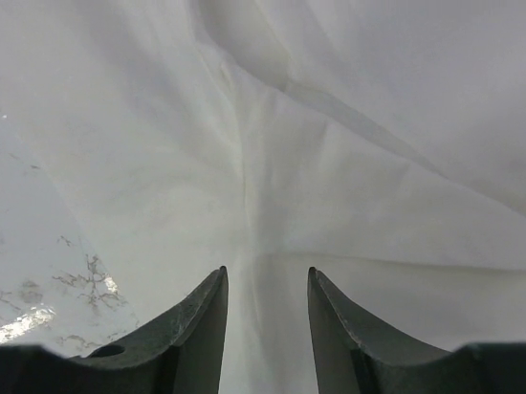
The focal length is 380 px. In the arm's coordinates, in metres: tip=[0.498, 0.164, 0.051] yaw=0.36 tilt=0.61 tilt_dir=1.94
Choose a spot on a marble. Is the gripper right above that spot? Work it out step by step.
Marble: pixel (15, 325)
Going straight down, the gripper lands at: (268, 254)
Gap right in the image ~ -0.138 m
Gap up in the image ~ -0.042 m
Image right, in the arm's axes = (cos(yaw), sin(yaw)) = (cos(0.36), sin(0.36)) = (0.936, 0.352)
Image up, in the arm's axes = (-sin(yaw), cos(yaw)) = (-0.352, 0.936)
Move = gap right * image right + gap up * image up = -0.138 * (0.936, 0.352) + (-0.042) * (-0.352, 0.936) = (-0.114, -0.088) m
Target = tip + move = (0.498, 0.164) + (-0.114, -0.088) = (0.384, 0.076) m
Distance to move = sqrt((-0.114)**2 + (-0.088)**2) = 0.144 m
Lined up (within 0.02 m)? 0.144 >= 0.02, so no
